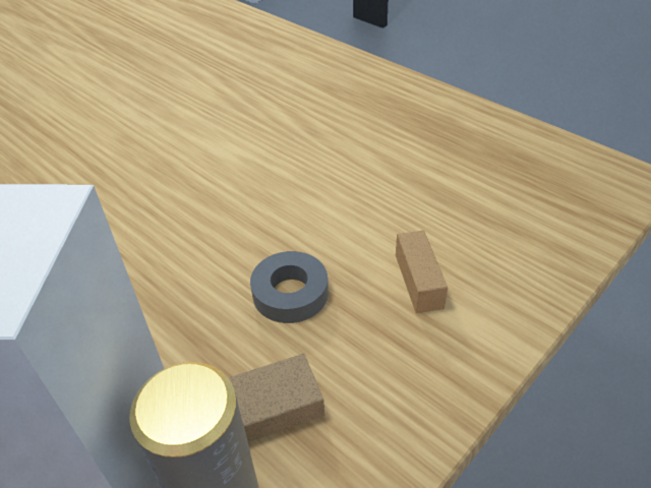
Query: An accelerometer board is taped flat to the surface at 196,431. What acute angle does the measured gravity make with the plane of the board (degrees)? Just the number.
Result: 89
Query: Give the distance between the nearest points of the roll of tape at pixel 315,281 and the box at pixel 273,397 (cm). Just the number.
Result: 4.8
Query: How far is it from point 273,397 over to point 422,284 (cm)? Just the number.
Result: 15.3
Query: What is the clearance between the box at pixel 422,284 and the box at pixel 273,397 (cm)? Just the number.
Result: 10.5
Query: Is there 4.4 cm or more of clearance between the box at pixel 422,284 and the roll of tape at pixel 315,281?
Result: Yes
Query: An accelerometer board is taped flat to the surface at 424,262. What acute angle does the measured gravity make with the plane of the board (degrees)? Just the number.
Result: 90
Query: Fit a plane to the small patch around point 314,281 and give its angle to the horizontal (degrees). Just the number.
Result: 0
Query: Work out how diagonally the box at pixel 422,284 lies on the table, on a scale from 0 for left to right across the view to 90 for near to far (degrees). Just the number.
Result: 81
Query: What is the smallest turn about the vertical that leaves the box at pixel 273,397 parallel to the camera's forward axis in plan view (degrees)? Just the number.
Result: 71
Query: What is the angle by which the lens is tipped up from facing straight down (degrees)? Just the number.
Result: 45
